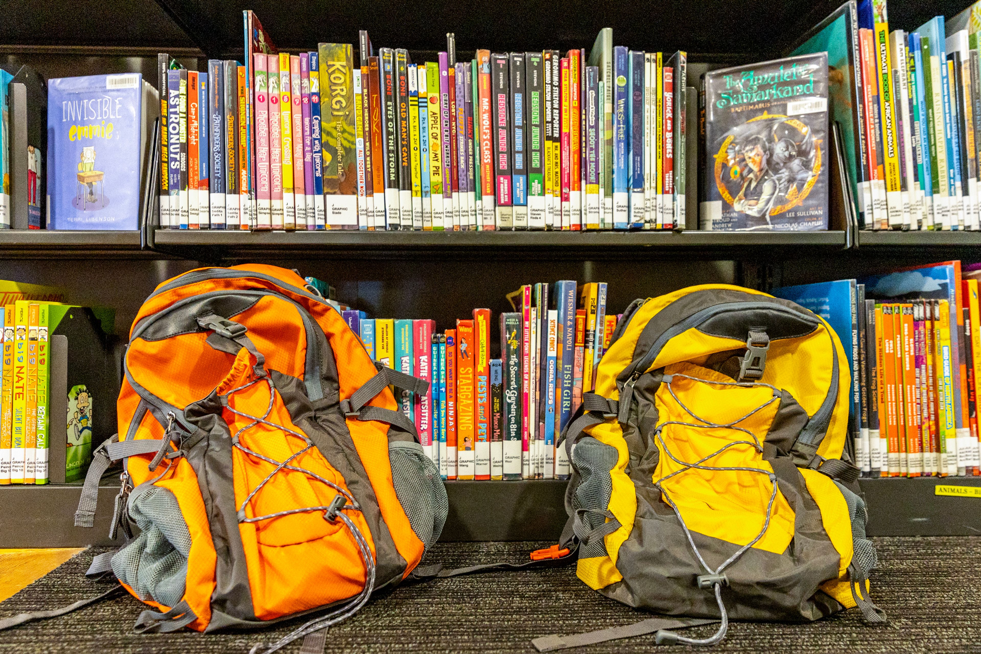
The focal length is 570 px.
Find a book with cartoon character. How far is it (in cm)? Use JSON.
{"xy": [767, 146], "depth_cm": 71.3}
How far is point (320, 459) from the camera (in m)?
0.611
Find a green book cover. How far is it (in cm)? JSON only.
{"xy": [337, 135], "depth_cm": 69.3}
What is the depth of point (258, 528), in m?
0.552
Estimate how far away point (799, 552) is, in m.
0.560
